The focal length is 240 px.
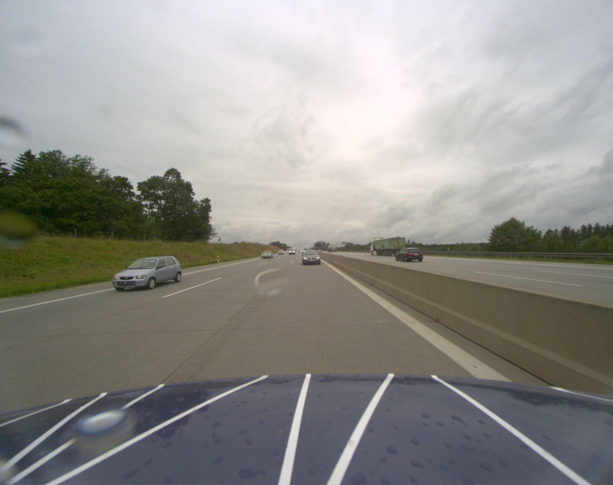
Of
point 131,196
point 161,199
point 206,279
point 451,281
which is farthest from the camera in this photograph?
point 161,199

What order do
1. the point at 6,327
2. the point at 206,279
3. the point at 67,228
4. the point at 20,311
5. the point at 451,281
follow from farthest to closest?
the point at 67,228 → the point at 206,279 → the point at 451,281 → the point at 20,311 → the point at 6,327

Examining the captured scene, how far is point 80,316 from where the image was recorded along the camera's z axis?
22.7ft

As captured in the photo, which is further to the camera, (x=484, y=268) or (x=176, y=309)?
(x=484, y=268)

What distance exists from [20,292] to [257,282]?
10450mm

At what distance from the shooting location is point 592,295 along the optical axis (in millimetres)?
8114

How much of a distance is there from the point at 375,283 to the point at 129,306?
28.1ft

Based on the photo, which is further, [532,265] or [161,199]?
[161,199]

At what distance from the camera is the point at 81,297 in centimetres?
1006

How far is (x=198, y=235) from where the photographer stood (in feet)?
201

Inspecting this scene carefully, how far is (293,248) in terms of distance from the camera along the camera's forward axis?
76402 mm

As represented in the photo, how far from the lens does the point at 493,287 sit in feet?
33.4

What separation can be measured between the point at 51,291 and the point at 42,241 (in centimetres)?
1008

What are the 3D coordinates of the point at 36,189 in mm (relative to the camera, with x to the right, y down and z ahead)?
(-35263, -6764, 32640)

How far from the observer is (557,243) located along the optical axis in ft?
212

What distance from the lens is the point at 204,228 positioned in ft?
192

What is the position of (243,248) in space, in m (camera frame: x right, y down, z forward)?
(-19.56, 2.01, 76.15)

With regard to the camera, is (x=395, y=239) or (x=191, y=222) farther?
(x=191, y=222)

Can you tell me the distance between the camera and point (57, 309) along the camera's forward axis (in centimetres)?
806

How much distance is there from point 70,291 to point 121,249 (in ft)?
50.0

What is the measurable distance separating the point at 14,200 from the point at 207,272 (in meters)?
23.4

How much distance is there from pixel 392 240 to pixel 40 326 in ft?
140

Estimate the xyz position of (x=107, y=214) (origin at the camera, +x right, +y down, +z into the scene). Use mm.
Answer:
(-26173, -3631, 32685)
